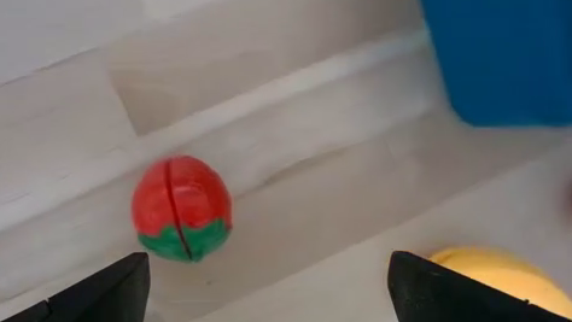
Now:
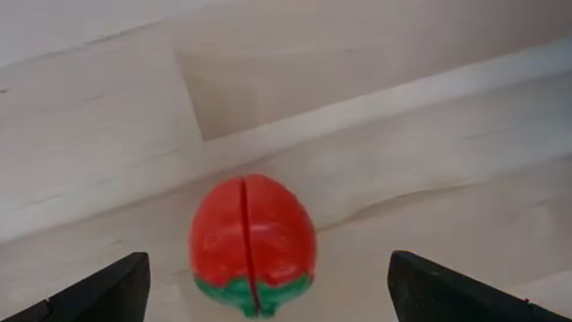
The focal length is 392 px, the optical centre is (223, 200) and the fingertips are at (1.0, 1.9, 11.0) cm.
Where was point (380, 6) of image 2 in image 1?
[262, 20]
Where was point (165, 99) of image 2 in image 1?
[105, 107]
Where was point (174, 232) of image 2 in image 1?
[123, 210]
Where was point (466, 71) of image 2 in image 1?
[335, 59]
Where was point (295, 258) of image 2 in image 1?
[210, 208]
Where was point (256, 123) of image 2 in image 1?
[178, 118]
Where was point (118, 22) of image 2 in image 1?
[62, 52]
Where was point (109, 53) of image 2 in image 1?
[56, 76]
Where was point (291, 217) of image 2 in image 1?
[207, 182]
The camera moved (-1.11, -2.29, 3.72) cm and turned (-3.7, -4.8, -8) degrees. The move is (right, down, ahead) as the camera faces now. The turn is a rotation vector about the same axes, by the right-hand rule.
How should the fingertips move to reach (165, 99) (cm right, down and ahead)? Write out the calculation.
Match in image 1: (105, 107)
Lens distortion: small
Without the rotation = (105, 107) rotated by (3.7, 4.8, 8) degrees = (154, 69)
Parallax in y = 69 - 99 = -30 px
Pixels from centre = 69 - 200 = -131 px
Depth = (focal length * move down - pixels from centre * move ahead) / parallax = (392 * (-2.29) - (-131) * 3.72) / (-30) = (-897.68 - (-487.32)) / (-30) = -410.36 / (-30) = 13.7 cm
Right of the camera = (x - centre x) * depth / focal length = (165 - 223) * 13.7 / 392 = -2.0 cm
Down from the camera = (y - centre y) * depth / focal length = (99 - 200) * 13.7 / 392 = -3.5 cm
From the fingertips = (right, down, depth) - fingertips = (-2.0, -3.5, 13.7) - (1.0, 1.9, 11.0) = (-3.0, -5.4, 2.7) cm
Between the fingers? no
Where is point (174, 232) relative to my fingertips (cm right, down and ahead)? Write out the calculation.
Match in image 1: (123, 210)
Lens distortion: small
Without the rotation = (123, 210) rotated by (3.7, 4.8, 8) degrees = (158, 173)
Parallax in y = 173 - 232 = -59 px
Pixels from centre = 173 - 200 = -27 px
Depth = (focal length * move down - pixels from centre * move ahead) / parallax = (392 * (-2.29) - (-27) * 3.72) / (-59) = (-897.68 - (-100.44)) / (-59) = -797.24 / (-59) = 13.5 cm
Right of the camera = (x - centre x) * depth / focal length = (174 - 223) * 13.5 / 392 = -1.7 cm
Down from the camera = (y - centre y) * depth / focal length = (232 - 200) * 13.5 / 392 = 1.1 cm
From the fingertips = (right, down, depth) - fingertips = (-1.7, 1.1, 13.5) - (1.0, 1.9, 11.0) = (-2.7, -0.8, 2.5) cm
Between the fingers? no
